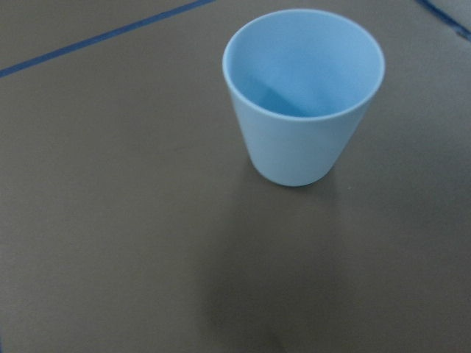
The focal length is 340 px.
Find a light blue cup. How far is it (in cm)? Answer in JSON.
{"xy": [303, 70], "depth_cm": 20.8}
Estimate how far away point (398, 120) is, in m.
0.246
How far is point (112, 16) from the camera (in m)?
0.329
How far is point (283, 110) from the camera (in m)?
0.234
